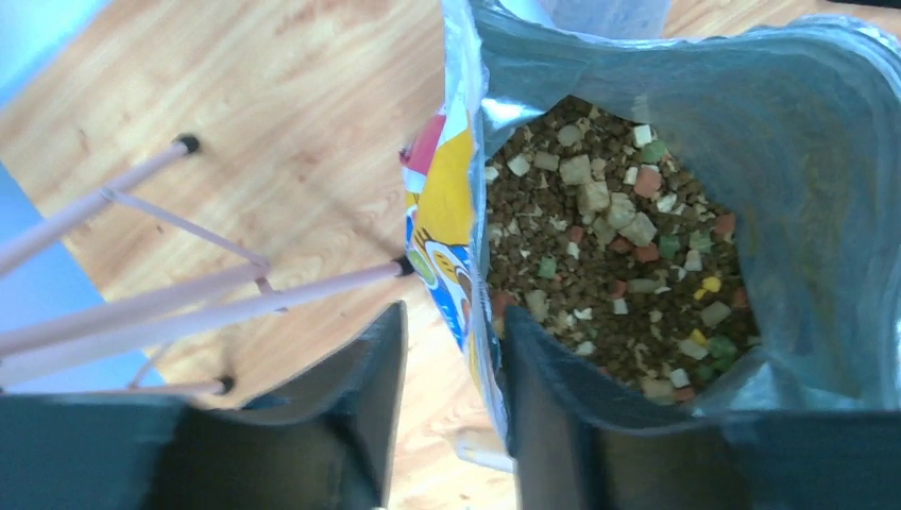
1. Along the approach vector, what's the offset from the TCP to the bag at (x=767, y=103)?
A: 6.9 inches B: 3.0 inches C: 4.5 inches
B
2. Is the bag at (x=767, y=103) left or right of the robot hand?
A: right B: left
A
